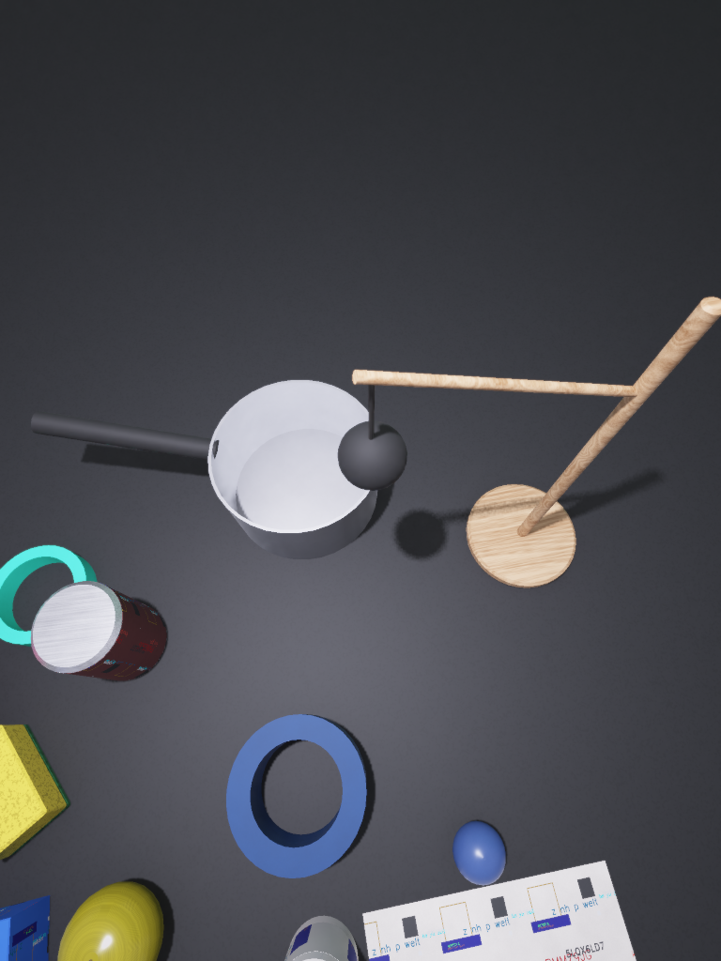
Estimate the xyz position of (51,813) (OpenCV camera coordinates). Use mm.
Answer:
(-262, 282, 427)

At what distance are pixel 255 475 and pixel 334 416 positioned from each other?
115 millimetres

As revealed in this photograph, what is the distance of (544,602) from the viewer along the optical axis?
52.2 cm

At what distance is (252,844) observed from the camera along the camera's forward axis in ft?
1.307

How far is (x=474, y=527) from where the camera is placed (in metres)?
0.543

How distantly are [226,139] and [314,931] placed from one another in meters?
1.059

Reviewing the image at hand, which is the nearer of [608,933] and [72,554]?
[608,933]

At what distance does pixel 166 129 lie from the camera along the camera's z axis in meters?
0.872

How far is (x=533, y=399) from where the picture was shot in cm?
62.8

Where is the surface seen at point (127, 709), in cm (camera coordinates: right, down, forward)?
(-22.5, 22.0, 48.5)

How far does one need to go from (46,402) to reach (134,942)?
562mm

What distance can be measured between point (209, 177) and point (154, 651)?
2.415 ft

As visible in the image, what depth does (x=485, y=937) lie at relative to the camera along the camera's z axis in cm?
41.0

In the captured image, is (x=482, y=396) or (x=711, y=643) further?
(x=482, y=396)

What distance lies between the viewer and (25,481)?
1.933ft

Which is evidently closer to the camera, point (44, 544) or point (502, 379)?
point (502, 379)

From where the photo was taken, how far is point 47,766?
1.512ft
